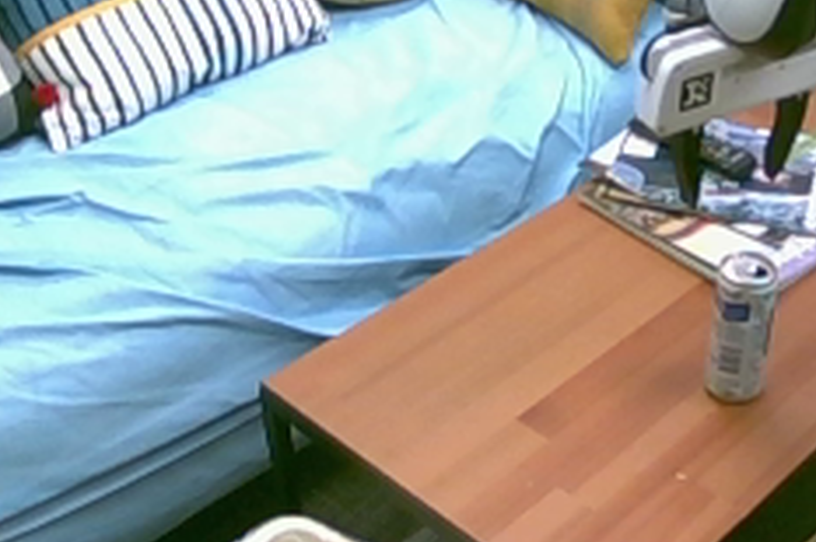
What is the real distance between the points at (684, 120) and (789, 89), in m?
0.10
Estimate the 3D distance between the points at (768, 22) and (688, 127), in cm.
21.5
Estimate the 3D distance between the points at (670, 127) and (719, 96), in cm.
4.9
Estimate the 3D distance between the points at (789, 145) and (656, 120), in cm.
16.6
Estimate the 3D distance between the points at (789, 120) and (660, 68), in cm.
16.5
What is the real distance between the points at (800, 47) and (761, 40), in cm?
2.7
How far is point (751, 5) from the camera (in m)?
0.94
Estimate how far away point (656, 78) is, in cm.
110.5
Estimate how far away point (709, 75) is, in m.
1.12
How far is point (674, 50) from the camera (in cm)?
110.2
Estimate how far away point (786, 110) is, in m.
1.20
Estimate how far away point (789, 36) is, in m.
0.94
